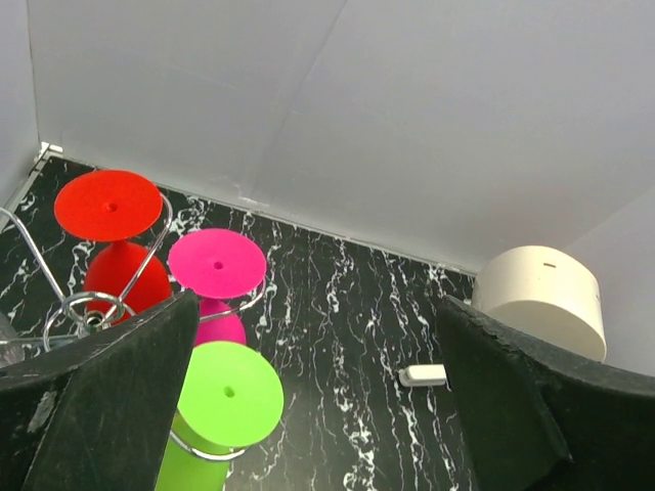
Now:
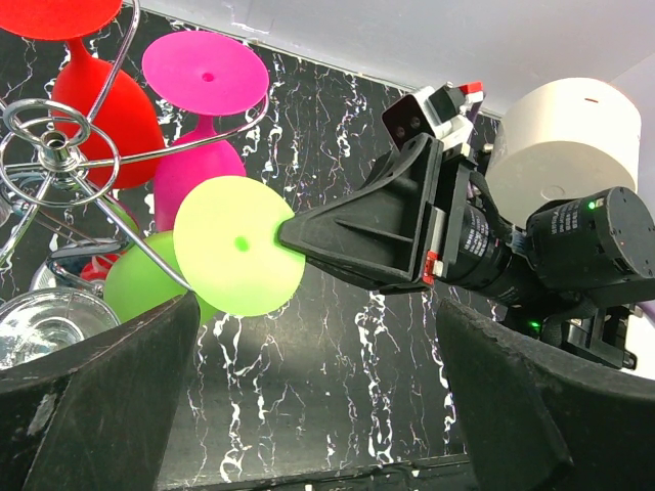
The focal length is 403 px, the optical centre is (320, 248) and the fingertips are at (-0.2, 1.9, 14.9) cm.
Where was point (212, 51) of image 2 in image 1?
[223, 244]
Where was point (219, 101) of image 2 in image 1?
[226, 286]
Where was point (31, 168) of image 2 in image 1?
[68, 338]
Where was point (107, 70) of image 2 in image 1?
[138, 253]
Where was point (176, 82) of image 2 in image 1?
[193, 270]
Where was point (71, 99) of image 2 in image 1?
[105, 276]
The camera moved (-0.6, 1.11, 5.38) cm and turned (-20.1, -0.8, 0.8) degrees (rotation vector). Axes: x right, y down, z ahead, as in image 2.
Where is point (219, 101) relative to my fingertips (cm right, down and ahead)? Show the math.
Same point in image 1: (226, 286)
Lens distortion: small
Corrected for the turn = (226, 286) rotated by (20.1, 0.8, -0.8) degrees = (229, 144)
Shift in y = 144 - 101 = 43 px
Pixels from centre = 144 - 248 = -104 px
Depth = (focal length × move down - pixels from centre × move ahead) / shift = (403 × 1.11 - (-104) × 5.38) / 43 = (447.33 - (-559.52)) / 43 = 1006.85 / 43 = 23.4 cm
Right of the camera = (x - centre x) × depth / focal length = (219 - 320) × 23.4 / 403 = -5.9 cm
Down from the camera = (y - centre y) × depth / focal length = (101 - 248) × 23.4 / 403 = -8.5 cm
From the fingertips = (right, down, depth) - fingertips = (-5.9, -8.5, 23.4) - (-0.2, 1.9, 14.9) = (-5.7, -10.4, 8.5) cm
Would the fingertips close on that exact spot? no
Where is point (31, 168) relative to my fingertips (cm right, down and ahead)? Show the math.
Same point in image 1: (68, 338)
Lens distortion: small
Corrected for the turn = (68, 338) rotated by (20.1, 0.8, -0.8) degrees = (80, 198)
Shift in x = 80 - 31 = 49 px
Pixels from centre = 80 - 320 = -240 px
Depth = (focal length × move right - pixels from centre × move ahead) / shift = (403 × (-0.6) - (-240) × 5.38) / 49 = (-241.8 - (-1291.2)) / 49 = 1049.4 / 49 = 21.4 cm
Right of the camera ≈ -15.6 cm
Down from the camera ≈ -4.3 cm
From the fingertips = (right, down, depth) - fingertips = (-15.6, -4.3, 21.4) - (-0.2, 1.9, 14.9) = (-15.4, -6.2, 6.5) cm
Would the fingertips close on that exact spot? no
